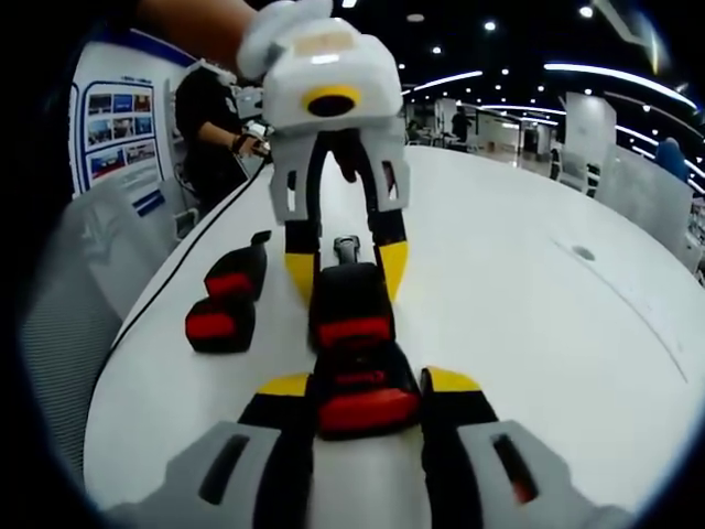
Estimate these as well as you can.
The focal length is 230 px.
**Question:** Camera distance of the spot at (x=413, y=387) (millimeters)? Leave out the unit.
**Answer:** 97

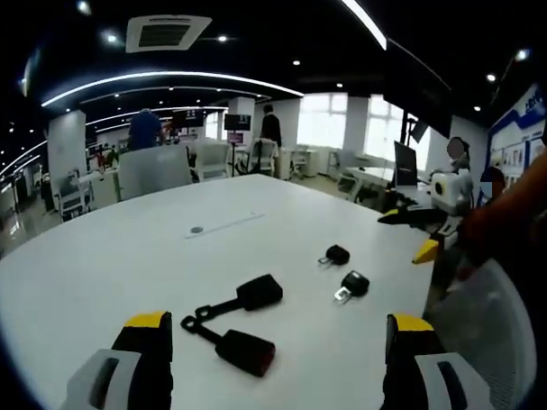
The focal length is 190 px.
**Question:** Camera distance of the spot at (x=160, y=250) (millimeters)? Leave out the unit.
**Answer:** 427

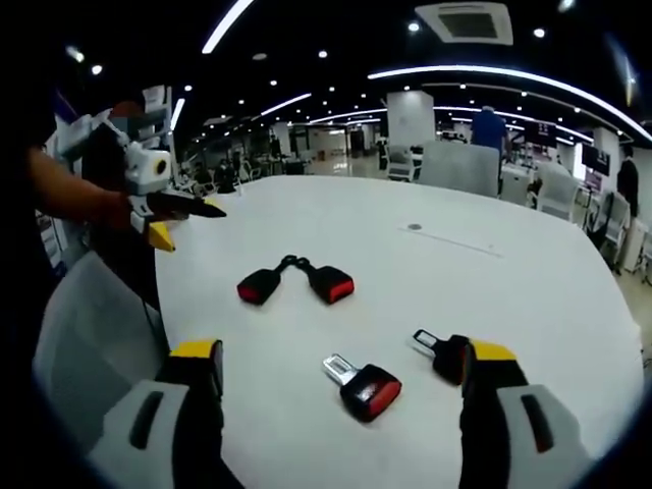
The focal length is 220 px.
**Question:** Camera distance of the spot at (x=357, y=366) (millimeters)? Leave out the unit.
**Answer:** 224

